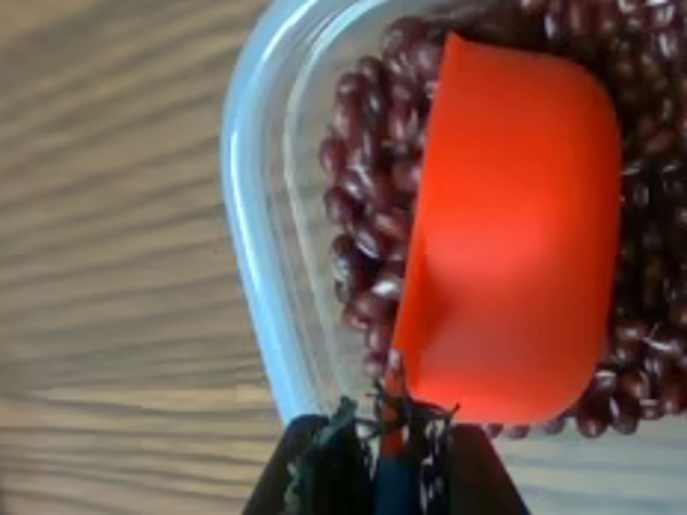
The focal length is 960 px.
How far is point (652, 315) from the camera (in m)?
0.179
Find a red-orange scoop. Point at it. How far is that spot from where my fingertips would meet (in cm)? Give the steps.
Where the fingertips would meet: pixel (416, 472), depth ≈ 9.5 cm
Red-orange scoop: pixel (516, 214), depth ≈ 14.2 cm
Forward = object depth - fingertip depth = 14.2 - 9.5 = 4.7 cm
Right of the fingertips ≈ 1.5 cm
Down from the fingertips ≈ -2.1 cm
Distance = sqrt(forward^2 + right^2 + down^2) = sqrt(4.7^2 + 1.5^2 + (-2.1)^2) = 5.4 cm
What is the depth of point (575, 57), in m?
0.170
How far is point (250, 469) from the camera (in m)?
0.273
